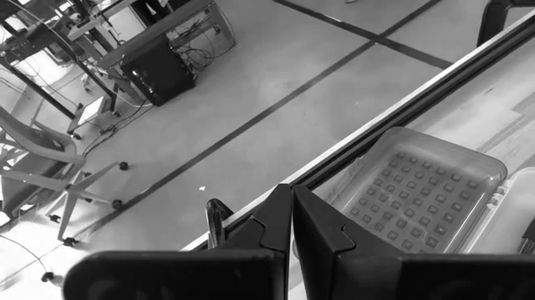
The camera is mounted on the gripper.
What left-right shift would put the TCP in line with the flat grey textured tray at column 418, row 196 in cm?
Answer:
Right by 16 cm
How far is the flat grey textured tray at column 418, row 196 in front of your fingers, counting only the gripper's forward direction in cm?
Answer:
Around 18 cm
